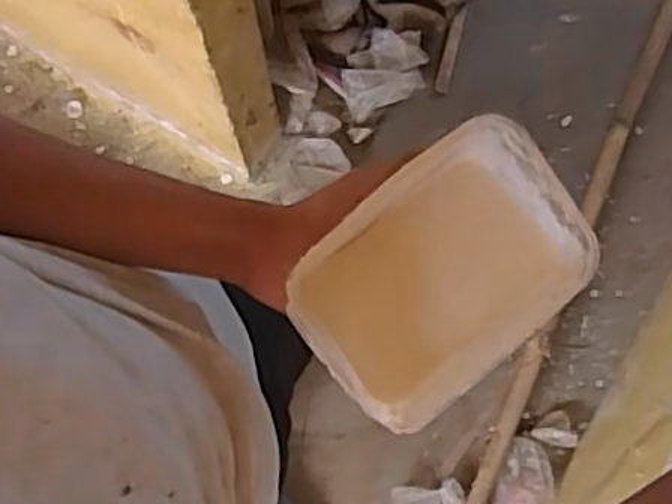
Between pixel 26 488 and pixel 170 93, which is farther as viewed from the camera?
pixel 170 93

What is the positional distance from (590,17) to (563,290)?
124.3cm

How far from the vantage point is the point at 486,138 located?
0.512 metres

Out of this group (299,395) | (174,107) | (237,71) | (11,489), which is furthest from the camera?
(299,395)

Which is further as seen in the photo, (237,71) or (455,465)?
(455,465)

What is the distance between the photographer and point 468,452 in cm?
144.3

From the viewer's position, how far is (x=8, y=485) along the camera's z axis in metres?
0.343

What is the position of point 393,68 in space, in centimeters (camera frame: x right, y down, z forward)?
(10.0, -31.9, 153.7)

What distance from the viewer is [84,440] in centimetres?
39.2

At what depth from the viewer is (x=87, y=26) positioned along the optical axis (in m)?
1.251

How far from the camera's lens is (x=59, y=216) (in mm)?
504

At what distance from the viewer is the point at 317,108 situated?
62.09 inches

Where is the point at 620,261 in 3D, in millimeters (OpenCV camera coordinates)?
(496, 17, 1529)

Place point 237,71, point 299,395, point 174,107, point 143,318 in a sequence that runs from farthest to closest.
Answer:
point 299,395
point 174,107
point 237,71
point 143,318

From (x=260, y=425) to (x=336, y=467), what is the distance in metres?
0.931

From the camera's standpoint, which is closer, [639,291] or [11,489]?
[11,489]

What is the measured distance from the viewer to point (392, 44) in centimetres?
154.6

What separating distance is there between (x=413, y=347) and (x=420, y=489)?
3.217 feet

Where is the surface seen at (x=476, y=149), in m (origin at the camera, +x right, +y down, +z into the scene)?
(0.083, -0.061, 0.522)

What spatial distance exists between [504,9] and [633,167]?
0.376 metres

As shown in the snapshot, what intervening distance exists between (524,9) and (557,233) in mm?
1209

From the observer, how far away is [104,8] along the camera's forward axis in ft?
3.750

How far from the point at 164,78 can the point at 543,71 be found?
2.306ft
